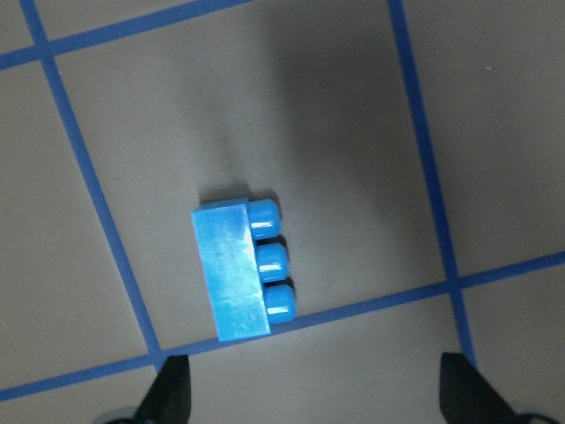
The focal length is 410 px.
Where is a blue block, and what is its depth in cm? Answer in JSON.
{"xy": [238, 265], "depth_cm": 27.9}
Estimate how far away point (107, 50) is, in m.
0.278
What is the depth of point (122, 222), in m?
0.304
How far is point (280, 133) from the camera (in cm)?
29.2
